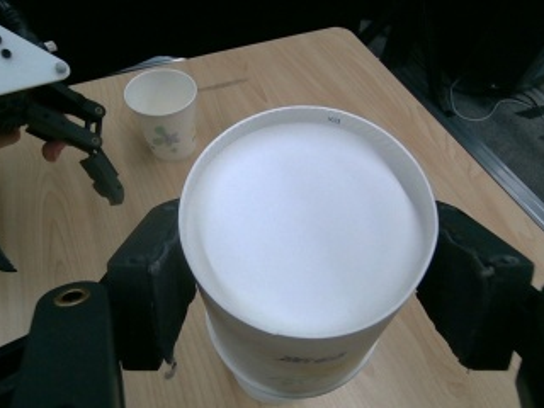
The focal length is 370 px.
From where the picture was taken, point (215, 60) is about 53.7 cm away.
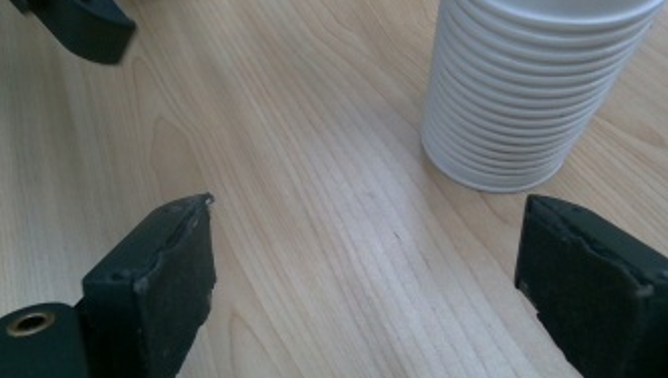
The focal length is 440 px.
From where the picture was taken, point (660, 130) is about 22.5 cm away.
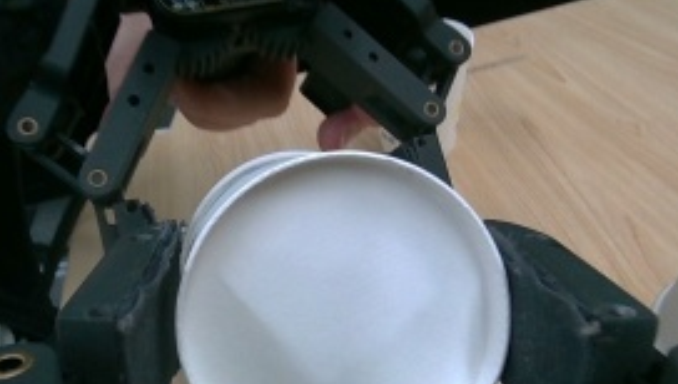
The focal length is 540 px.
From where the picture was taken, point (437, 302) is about 8.8 cm away.
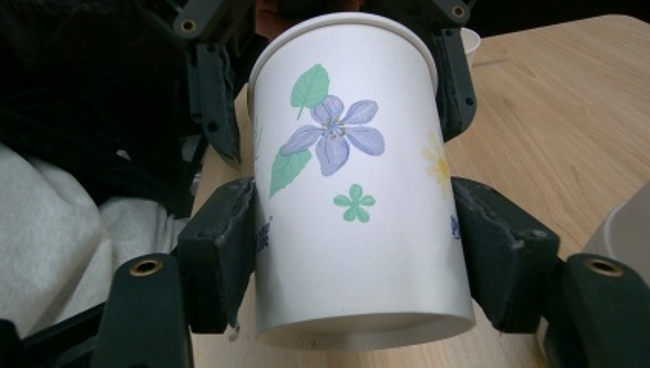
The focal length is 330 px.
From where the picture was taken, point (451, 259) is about 7.6 cm away.
